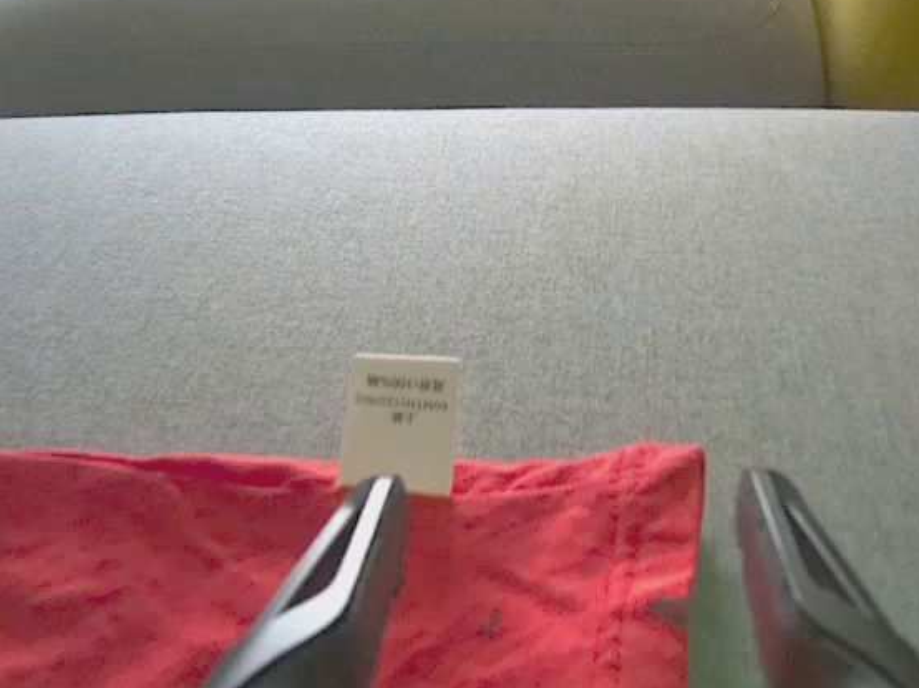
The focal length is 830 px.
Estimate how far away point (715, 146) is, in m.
0.31
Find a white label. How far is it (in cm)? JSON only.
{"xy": [403, 387], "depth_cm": 19.4}
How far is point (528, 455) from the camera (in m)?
0.21
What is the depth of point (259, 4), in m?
0.49
